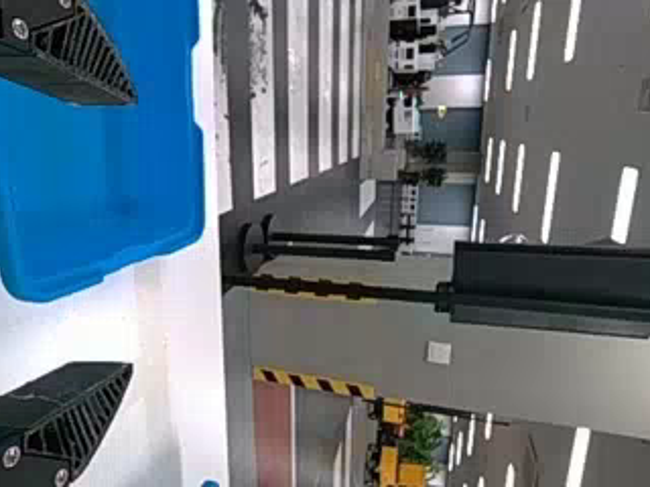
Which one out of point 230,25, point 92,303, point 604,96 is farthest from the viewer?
point 604,96

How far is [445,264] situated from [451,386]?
81.8 centimetres

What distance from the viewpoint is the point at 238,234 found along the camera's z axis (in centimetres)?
259.5

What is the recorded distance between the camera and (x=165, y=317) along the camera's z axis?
538 mm

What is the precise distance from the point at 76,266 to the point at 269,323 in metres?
2.536

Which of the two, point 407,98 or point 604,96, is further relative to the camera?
point 407,98

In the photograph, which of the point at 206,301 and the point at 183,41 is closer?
the point at 183,41

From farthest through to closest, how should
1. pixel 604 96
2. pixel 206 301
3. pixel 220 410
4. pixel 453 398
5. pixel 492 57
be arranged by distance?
pixel 492 57, pixel 604 96, pixel 453 398, pixel 220 410, pixel 206 301

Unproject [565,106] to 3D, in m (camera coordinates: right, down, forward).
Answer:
(3.051, -1.750, 5.791)

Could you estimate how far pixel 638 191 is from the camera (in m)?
3.747

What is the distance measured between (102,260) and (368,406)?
931.8 centimetres

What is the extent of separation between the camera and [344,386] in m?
2.764

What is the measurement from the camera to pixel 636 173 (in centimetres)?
379.9

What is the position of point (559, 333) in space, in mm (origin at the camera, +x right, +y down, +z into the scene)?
(1222, 475, 2385)

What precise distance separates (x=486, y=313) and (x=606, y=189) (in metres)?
3.386

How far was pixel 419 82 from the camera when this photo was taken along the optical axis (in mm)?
9961

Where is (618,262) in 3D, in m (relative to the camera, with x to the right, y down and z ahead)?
(1.051, 0.070, 1.649)

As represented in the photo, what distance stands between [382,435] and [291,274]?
8.200 meters

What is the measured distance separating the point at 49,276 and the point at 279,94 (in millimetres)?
3032

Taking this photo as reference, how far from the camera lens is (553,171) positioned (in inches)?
236.12

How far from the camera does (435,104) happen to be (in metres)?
11.329

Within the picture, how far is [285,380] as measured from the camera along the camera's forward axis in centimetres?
285.6

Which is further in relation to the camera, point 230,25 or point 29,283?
point 230,25
